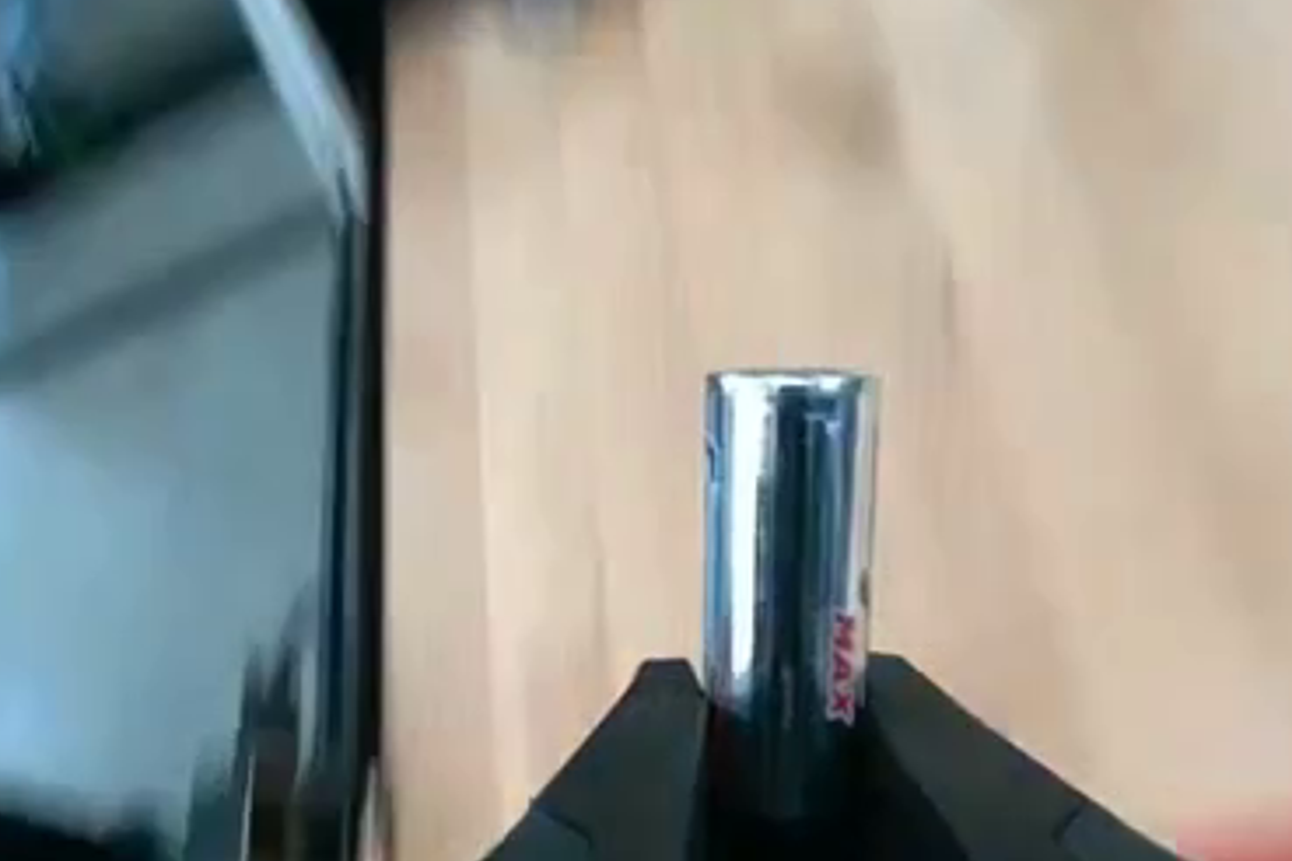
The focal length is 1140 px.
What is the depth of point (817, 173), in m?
0.440
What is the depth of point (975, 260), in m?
0.392
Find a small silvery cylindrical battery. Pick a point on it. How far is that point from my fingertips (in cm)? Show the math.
Where the fingertips would meet: at (778, 704), depth ≈ 10.9 cm
Small silvery cylindrical battery: at (786, 418), depth ≈ 8.7 cm
Forward = object depth - fingertip depth = 8.7 - 10.9 = -2.2 cm
Right of the fingertips ≈ -0.2 cm
Down from the fingertips ≈ -2.6 cm
Straight-line distance = √(forward² + right² + down²) = √((-2.2)² + (-0.2)² + (-2.6)²) = 3.4 cm
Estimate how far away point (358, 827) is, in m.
0.389
